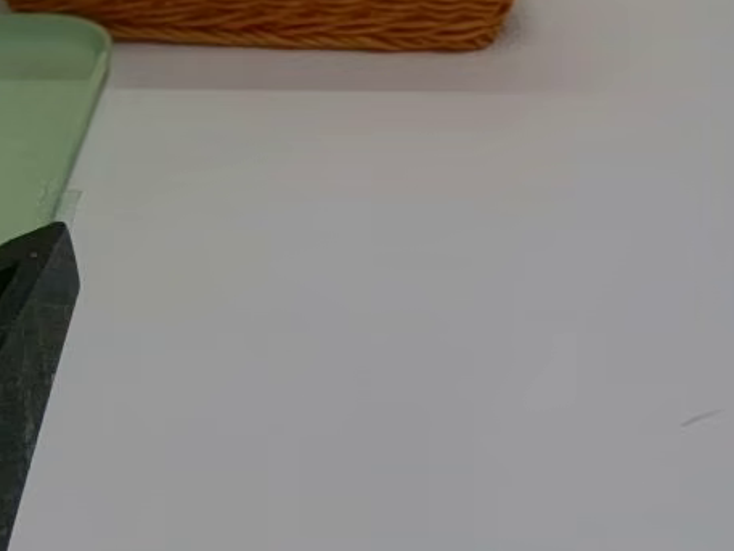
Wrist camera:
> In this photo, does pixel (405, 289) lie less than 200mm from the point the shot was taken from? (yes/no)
No
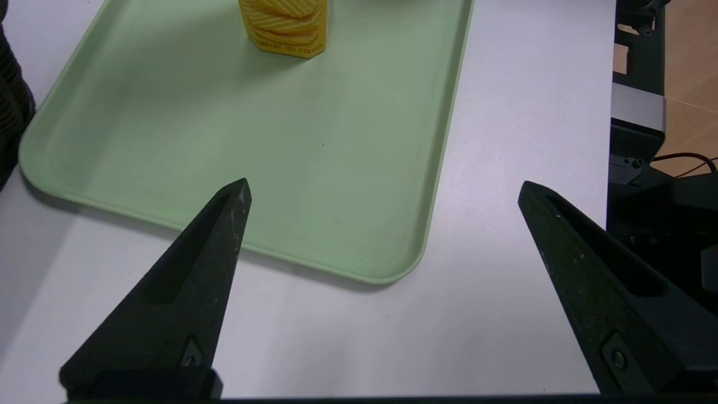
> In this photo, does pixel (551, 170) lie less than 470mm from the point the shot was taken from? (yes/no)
Yes
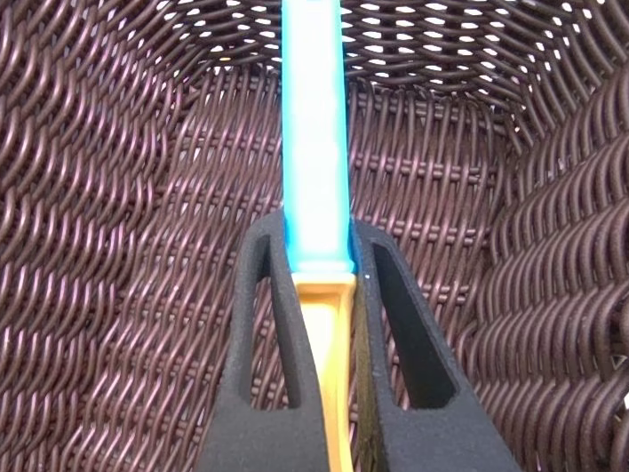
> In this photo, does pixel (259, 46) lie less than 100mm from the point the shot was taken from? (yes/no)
No
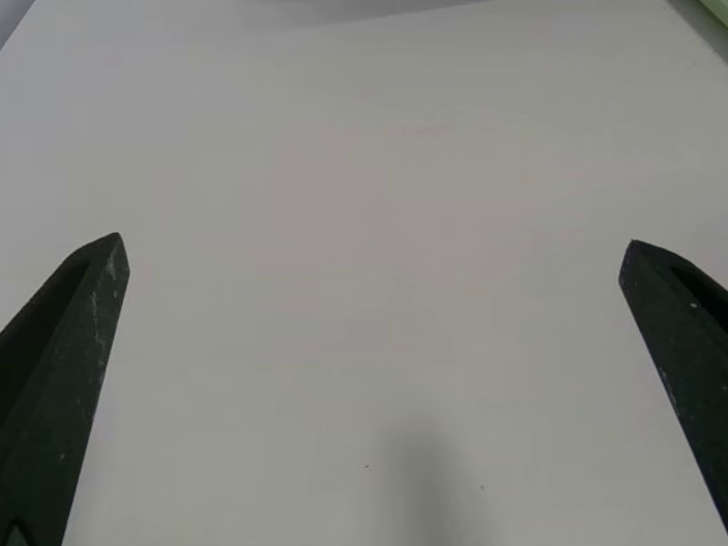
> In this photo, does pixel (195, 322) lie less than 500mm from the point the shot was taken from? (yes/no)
Yes
